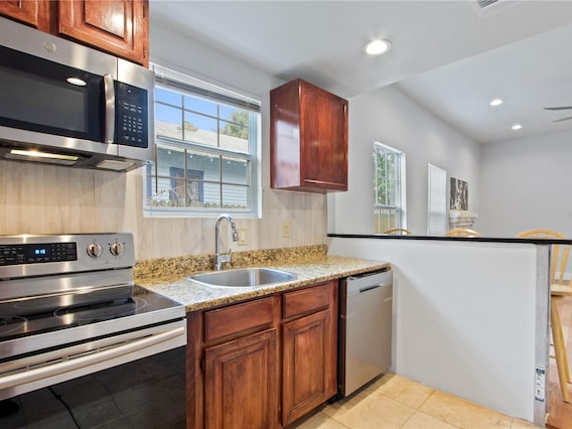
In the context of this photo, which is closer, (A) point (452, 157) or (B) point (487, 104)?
(B) point (487, 104)

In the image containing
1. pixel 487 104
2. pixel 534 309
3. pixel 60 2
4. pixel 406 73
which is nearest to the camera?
pixel 60 2

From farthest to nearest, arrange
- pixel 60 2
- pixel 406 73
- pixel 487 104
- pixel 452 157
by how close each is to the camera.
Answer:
pixel 452 157, pixel 487 104, pixel 406 73, pixel 60 2

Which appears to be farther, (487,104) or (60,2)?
(487,104)

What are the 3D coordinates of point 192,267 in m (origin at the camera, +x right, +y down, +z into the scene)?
(-0.57, 0.32, 1.88)

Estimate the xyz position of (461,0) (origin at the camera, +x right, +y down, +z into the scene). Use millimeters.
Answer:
(897, -1095, 1602)

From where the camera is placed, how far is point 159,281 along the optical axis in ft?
5.35

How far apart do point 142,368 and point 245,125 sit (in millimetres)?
1788

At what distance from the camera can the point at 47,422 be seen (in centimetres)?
88

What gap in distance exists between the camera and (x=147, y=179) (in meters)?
1.79

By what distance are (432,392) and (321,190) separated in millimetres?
1662

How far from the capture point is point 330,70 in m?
2.32

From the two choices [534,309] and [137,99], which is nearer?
[137,99]

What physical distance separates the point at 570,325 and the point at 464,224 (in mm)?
2221

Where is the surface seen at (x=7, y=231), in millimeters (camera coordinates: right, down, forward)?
(-1173, 70, 1286)

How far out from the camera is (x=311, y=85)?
2.28 metres

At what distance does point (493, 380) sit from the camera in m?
1.96

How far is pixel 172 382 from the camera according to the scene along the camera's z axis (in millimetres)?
1156

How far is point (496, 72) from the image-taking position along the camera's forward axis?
11.3ft

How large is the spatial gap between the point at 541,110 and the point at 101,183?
19.3ft

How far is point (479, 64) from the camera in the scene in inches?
128

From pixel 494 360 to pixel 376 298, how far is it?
778mm

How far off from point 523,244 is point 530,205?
5632mm
